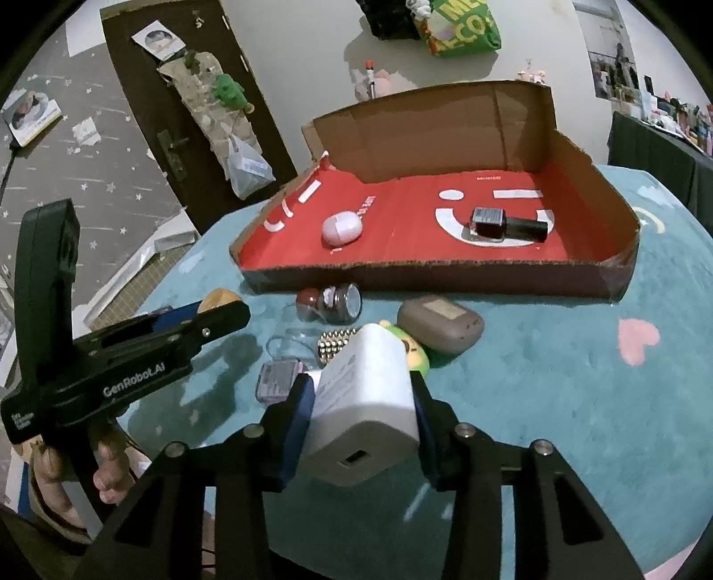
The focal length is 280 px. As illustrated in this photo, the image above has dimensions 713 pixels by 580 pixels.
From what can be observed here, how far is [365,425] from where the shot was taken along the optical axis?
78 mm

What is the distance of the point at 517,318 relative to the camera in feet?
0.556

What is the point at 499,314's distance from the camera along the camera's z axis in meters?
0.177

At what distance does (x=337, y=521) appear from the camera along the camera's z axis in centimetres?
11.7

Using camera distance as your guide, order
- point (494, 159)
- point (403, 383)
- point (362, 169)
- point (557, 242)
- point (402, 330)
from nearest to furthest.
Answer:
point (403, 383), point (402, 330), point (557, 242), point (494, 159), point (362, 169)

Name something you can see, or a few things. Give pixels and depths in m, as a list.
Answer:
- white charger block [363, 403]: 0.083 m

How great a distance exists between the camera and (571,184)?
208 millimetres

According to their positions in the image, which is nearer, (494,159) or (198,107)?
(494,159)

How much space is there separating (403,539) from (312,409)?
87mm

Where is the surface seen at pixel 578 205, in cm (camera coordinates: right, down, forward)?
(22.3, -10.6, 19.3)

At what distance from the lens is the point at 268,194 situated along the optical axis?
4.326 ft

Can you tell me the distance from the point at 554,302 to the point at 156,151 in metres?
1.291

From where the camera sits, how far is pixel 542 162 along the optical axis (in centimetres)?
28.0

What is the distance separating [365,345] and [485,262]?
0.103 meters

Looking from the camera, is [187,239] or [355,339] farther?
[187,239]

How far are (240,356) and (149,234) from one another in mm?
919

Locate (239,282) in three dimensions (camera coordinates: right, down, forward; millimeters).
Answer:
(-155, -36, 333)

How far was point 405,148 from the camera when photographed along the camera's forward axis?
355mm
